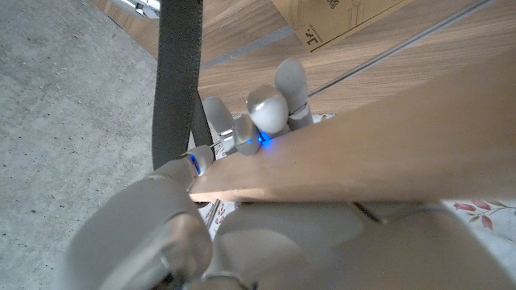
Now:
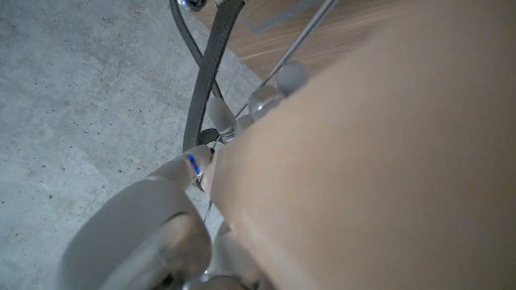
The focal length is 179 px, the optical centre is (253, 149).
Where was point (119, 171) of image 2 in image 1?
[32, 211]
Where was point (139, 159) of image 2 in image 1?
[64, 194]
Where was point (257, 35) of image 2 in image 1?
[205, 70]
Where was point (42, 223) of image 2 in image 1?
out of view
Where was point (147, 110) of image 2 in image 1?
[79, 138]
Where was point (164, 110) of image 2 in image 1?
[102, 138]
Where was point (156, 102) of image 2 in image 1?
[92, 129]
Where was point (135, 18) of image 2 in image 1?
[72, 42]
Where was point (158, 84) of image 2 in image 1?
[96, 110]
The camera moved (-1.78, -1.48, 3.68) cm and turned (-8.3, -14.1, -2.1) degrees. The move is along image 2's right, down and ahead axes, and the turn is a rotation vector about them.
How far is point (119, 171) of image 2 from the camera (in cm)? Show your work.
Match in image 1: (32, 211)
Lens distortion: small, but non-square pixels can throw off triangulation
Depth by eye ≈ 64.8 cm
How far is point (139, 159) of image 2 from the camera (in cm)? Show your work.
Match in image 1: (64, 194)
Lens distortion: small
Without the rotation = (64, 194) rotated by (8.3, 14.1, 2.1) degrees = (141, 157)
Parallax in x = 141 - 139 = 2 px, too small to triangulate
Depth by eye ≈ 67.3 cm
